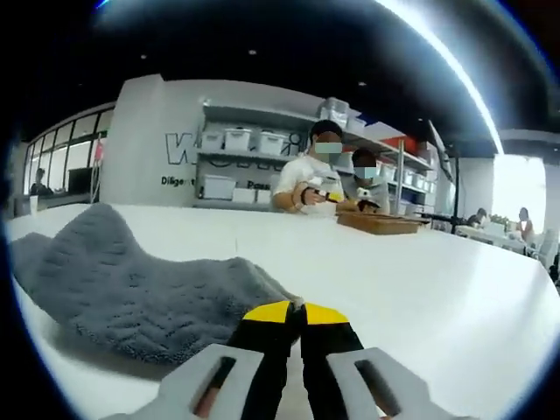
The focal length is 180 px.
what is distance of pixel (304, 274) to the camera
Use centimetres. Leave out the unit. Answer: 26.3
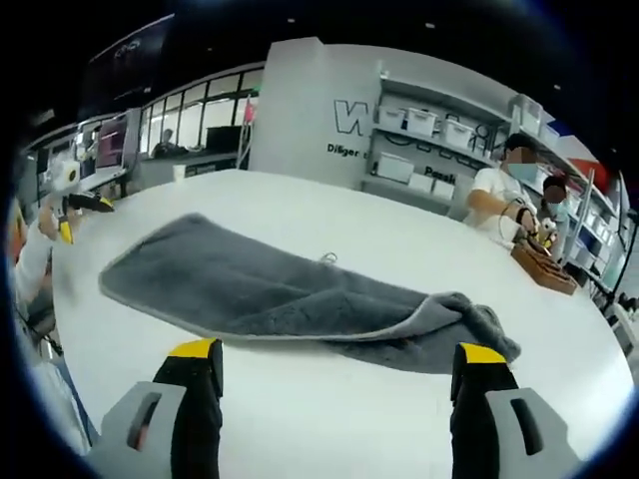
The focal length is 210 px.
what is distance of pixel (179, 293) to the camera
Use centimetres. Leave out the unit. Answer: 24.4
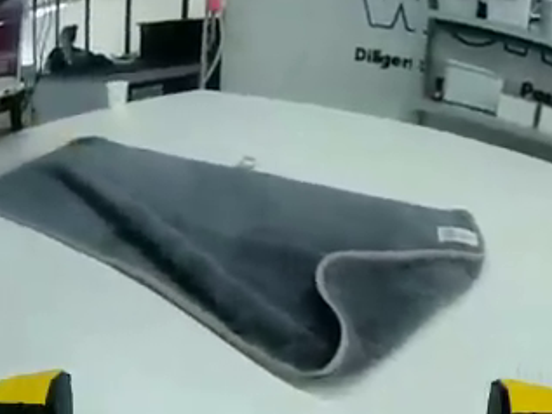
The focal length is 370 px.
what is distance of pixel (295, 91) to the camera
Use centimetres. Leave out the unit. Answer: 296.7
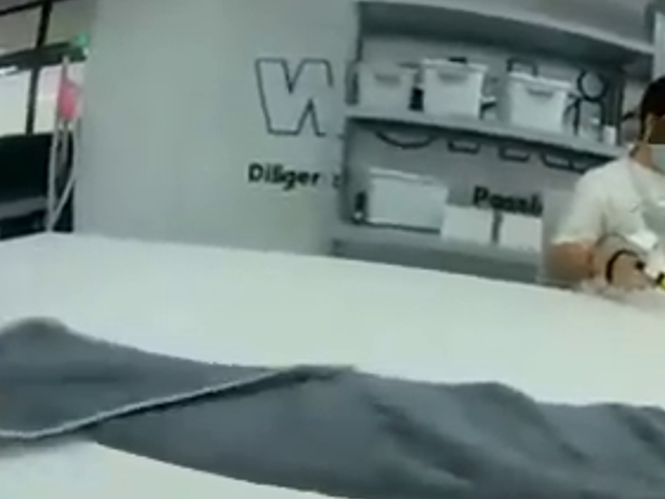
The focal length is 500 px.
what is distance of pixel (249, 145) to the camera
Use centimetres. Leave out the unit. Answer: 290.9
